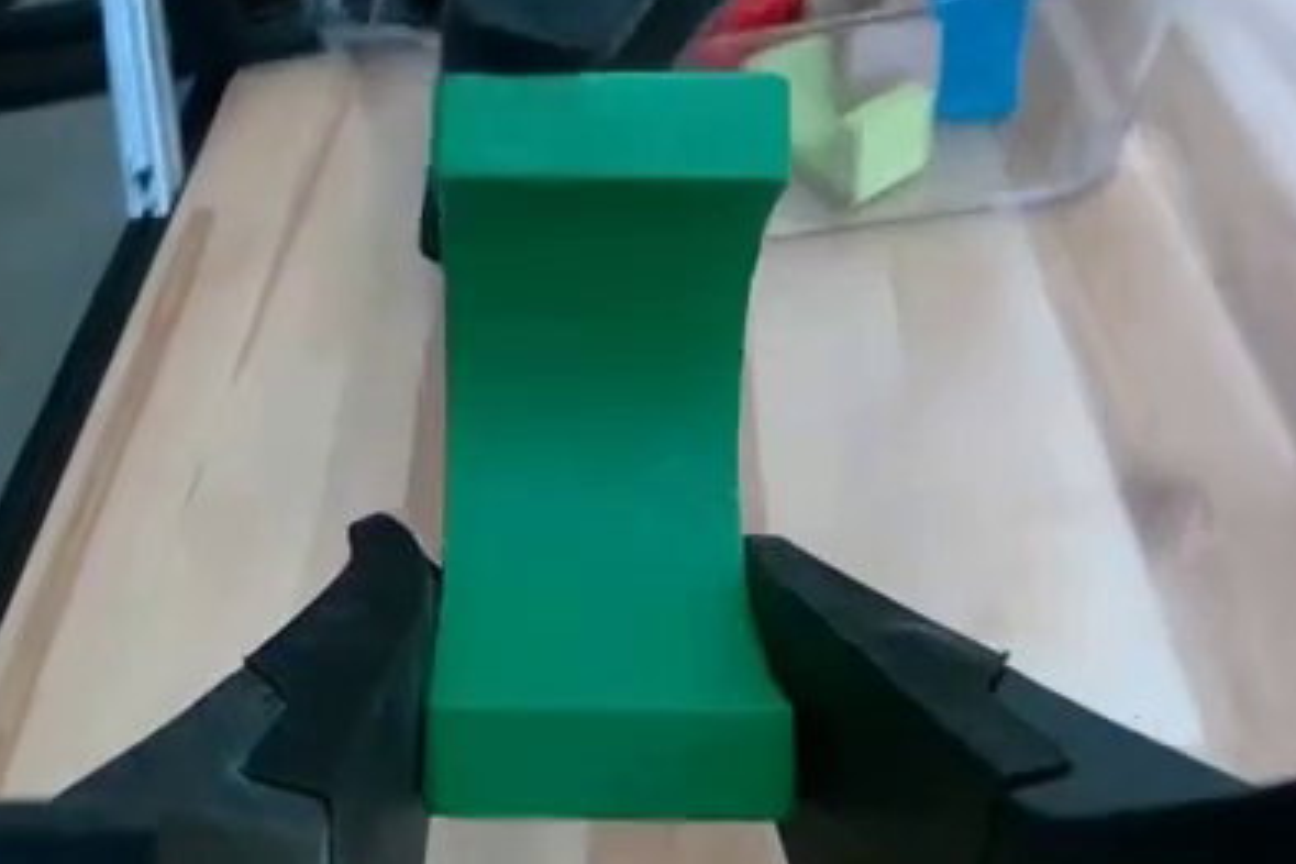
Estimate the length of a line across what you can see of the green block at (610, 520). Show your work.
Real size ≈ 6.1 cm
Endpoints: (610, 74), (610, 816)
Size in pixels = 816 − 74 = 742 px
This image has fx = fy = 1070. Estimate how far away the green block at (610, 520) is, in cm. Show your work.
Depth = focal length × real size / size in pixels = 1070 × 6.1 / 742 = 8.8 cm
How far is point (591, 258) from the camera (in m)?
0.095
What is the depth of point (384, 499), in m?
0.326
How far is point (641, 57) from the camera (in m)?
0.138
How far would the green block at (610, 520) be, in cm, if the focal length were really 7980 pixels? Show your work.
Depth = focal length × real size / size in pixels = 7980 × 6.1 / 742 = 65.6 cm
